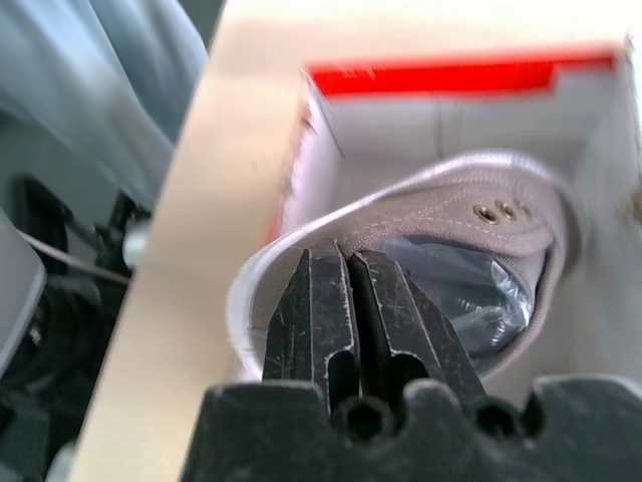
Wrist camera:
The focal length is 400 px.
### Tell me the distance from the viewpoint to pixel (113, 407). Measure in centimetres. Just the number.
23.9

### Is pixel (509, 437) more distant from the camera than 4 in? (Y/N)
N

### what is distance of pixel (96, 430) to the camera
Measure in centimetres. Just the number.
23.6

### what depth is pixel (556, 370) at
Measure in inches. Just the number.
6.5

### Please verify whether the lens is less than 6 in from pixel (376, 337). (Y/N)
Y

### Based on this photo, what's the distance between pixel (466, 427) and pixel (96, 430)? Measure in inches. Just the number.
9.9

